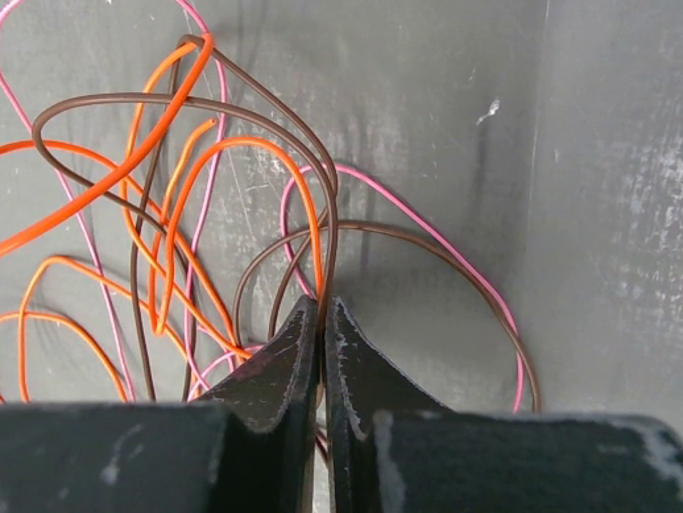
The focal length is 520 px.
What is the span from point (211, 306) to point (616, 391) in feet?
0.392

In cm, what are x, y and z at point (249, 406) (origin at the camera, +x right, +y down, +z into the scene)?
(-1.3, 2.1, 7.4)

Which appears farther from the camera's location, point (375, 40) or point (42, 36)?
point (42, 36)

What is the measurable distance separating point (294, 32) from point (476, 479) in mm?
120

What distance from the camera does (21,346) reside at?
21.6 cm

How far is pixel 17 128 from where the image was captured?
0.176m

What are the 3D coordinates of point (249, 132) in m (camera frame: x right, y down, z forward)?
(-0.025, -0.034, 0.141)

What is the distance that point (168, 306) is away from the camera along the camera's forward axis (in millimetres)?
166

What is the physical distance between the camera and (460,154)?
0.404 feet

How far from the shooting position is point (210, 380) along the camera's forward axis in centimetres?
18.2

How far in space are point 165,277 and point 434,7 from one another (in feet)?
0.361

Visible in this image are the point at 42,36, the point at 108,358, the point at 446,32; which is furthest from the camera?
the point at 108,358

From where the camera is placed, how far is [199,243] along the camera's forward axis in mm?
163

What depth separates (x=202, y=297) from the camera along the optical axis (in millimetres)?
170

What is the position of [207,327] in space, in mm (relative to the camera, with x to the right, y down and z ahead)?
(-44, 23, 171)

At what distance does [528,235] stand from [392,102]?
0.151 ft

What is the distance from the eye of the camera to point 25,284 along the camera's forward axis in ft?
0.671

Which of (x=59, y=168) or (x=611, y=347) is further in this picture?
(x=59, y=168)

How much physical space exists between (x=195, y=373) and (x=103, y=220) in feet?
0.203

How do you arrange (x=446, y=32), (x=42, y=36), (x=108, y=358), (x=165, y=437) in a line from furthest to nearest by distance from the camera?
(x=108, y=358) > (x=42, y=36) > (x=446, y=32) > (x=165, y=437)

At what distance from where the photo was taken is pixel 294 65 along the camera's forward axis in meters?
0.131

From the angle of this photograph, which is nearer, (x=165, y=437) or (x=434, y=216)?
(x=165, y=437)

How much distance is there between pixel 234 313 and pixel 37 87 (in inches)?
3.90
